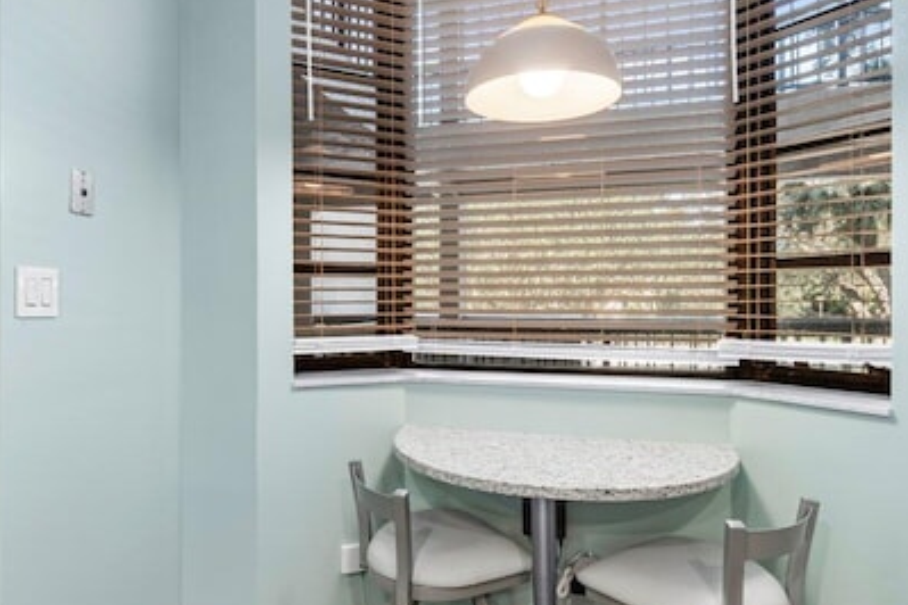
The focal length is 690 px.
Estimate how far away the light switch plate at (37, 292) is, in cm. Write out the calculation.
Endpoints: (37, 266), (37, 318)
Physical span ≈ 13.3 cm
Span in the image = 318 − 266 = 52 px
Distance from the camera = focal length × physical span ÷ span in the image = 690 × 13.3 ÷ 52 = 176.5 cm
